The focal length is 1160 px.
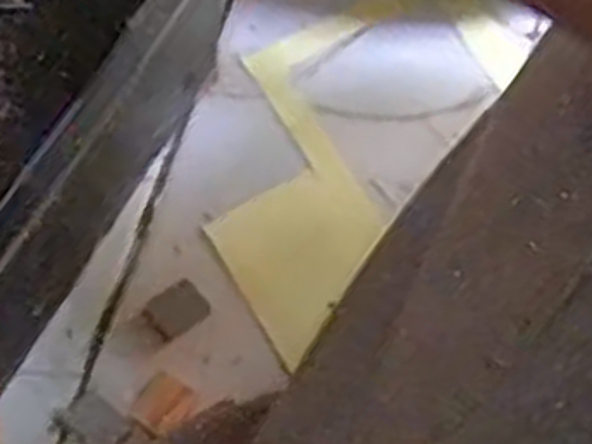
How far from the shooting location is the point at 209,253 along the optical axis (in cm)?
51.1

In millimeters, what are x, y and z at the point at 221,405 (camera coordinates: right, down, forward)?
(-31, 77, 484)

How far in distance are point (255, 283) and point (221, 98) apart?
0.091 m

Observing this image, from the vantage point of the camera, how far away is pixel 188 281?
0.506 m

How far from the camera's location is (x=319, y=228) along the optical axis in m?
0.523

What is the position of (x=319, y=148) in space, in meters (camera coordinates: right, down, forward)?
(0.010, -0.033, 0.538)

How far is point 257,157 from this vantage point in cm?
53.2

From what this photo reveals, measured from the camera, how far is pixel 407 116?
1.815ft

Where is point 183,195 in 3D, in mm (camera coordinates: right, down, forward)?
(-51, -12, 522)

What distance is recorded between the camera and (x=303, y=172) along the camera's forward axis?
1.748 feet

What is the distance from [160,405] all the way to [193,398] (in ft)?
0.046

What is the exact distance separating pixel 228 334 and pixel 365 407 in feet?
0.345

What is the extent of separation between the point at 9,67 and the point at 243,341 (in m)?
0.169

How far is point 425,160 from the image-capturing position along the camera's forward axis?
54.8 centimetres

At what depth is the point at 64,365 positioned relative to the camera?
485mm

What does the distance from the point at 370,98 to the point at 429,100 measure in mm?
27

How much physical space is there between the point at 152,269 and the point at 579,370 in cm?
19.4

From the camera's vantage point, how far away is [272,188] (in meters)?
0.528
